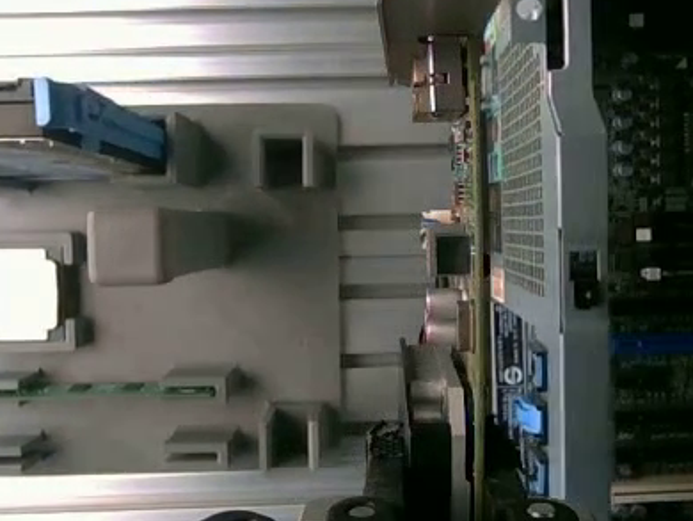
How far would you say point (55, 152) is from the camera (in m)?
0.273

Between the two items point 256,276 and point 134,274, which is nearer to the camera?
point 134,274

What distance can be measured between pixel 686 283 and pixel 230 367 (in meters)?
0.259

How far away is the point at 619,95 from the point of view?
0.367 metres

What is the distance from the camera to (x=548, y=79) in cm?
24.3

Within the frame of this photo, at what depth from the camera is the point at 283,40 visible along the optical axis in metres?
0.399

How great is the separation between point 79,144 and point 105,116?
0.022 metres

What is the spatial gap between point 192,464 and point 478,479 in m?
0.286

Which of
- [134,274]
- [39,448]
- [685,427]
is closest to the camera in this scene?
[134,274]

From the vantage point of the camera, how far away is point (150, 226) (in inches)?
10.25

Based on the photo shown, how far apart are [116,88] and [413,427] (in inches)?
13.18

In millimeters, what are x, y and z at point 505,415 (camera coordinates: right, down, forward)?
(88, 86, 383)

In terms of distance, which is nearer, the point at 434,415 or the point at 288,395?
the point at 434,415

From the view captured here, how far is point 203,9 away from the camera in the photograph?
0.401 metres

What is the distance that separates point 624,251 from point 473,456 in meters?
0.276

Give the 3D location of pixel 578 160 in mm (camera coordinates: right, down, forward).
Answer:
(78, -33, 228)

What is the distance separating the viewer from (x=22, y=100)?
0.250 m

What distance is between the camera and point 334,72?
39.8 centimetres

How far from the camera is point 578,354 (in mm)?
231

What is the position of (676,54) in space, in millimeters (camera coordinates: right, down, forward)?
(181, -113, 366)

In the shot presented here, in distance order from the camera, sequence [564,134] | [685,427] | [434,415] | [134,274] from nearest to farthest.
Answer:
[434,415] < [564,134] < [134,274] < [685,427]

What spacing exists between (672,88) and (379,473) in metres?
0.321

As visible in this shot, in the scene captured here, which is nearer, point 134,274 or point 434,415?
point 434,415
